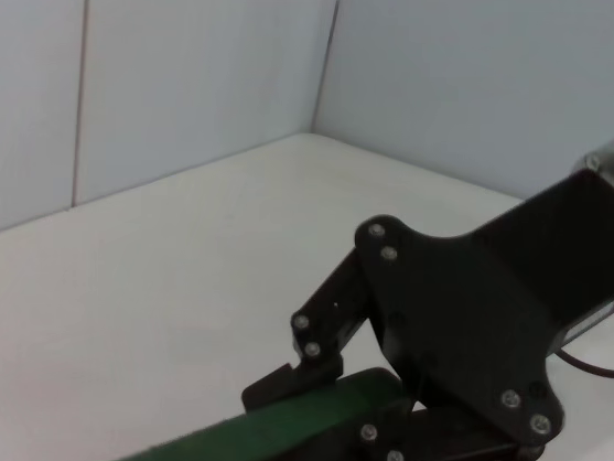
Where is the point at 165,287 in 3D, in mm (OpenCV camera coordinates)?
(-84, 34, 401)

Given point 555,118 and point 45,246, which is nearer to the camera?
point 45,246

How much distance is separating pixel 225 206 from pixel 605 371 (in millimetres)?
294

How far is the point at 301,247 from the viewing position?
1.606ft

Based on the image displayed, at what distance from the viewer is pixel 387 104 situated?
0.750 metres

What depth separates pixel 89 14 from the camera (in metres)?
0.414

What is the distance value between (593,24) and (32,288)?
55.5cm

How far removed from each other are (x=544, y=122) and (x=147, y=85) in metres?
0.415

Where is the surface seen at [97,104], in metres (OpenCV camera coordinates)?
(-0.139, -0.084, 0.450)

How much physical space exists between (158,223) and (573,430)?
0.978ft

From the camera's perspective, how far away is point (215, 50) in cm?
55.1

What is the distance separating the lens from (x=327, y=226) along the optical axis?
536 millimetres

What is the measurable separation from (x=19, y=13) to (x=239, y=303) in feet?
0.658

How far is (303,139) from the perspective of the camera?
0.758m

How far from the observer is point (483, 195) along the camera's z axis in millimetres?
694

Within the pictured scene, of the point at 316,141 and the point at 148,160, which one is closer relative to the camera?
the point at 148,160

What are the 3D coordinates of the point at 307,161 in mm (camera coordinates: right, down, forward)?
(0, -70, 683)

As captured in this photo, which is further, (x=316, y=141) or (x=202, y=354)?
(x=316, y=141)

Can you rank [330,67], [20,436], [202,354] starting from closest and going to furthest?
[20,436] < [202,354] < [330,67]

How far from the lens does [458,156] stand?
741 mm

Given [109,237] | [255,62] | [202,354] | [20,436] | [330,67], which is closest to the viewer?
[20,436]

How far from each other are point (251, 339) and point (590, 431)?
0.184 meters

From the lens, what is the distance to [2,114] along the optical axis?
15.13 inches
